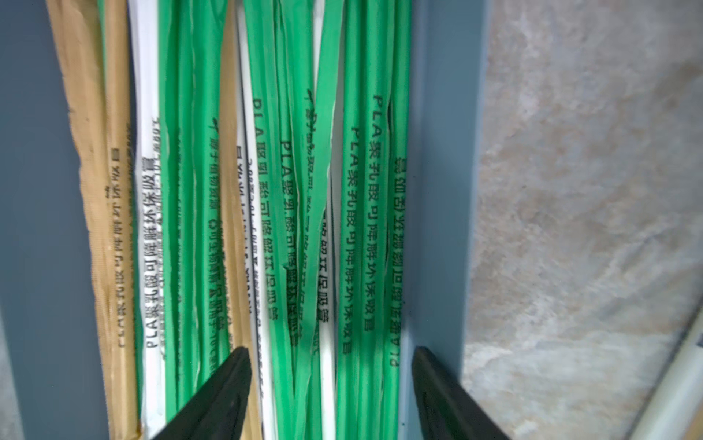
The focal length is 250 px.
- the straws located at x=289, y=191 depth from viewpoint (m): 0.107
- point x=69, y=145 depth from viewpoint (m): 0.116
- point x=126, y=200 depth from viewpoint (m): 0.114
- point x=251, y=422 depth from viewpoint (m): 0.080
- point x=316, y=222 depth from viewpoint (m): 0.105
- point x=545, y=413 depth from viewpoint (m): 0.116
